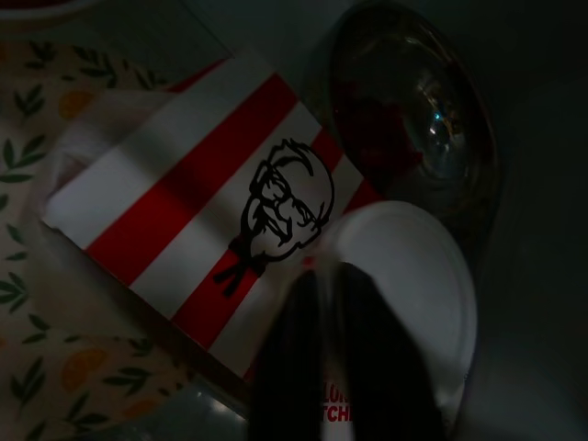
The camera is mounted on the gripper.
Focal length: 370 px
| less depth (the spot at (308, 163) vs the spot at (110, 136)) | spot at (110, 136) |
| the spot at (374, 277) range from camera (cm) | 12.3 |
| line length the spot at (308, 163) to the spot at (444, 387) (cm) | 9.5 |
